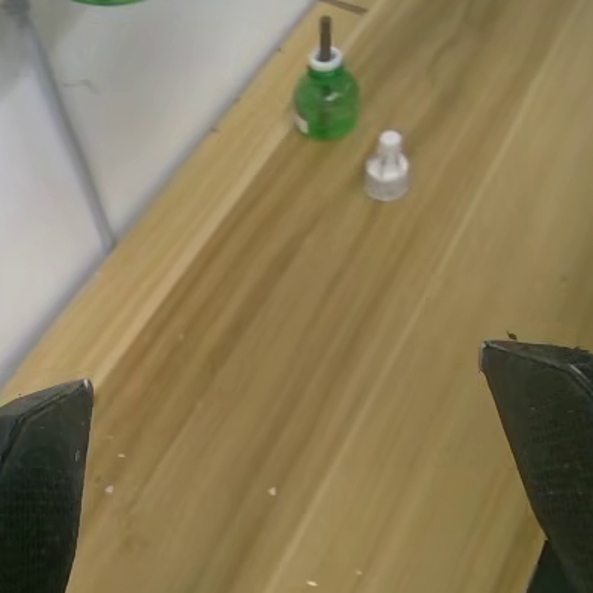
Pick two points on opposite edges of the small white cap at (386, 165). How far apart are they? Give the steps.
Physical span ~ 2.4 cm
Edges: (365, 165), (408, 165)
Span in the image = 408 - 365 = 43 px
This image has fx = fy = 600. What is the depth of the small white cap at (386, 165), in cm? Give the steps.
Distance = focal length * physical span / span in the image = 600 * 2.4 / 43 = 33.5 cm
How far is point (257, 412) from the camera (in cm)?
30.2
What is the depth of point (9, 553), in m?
0.069
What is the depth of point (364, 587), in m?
0.255
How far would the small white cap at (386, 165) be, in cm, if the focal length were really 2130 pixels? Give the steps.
Distance = focal length * physical span / span in the image = 2130 * 2.4 / 43 = 118.9 cm
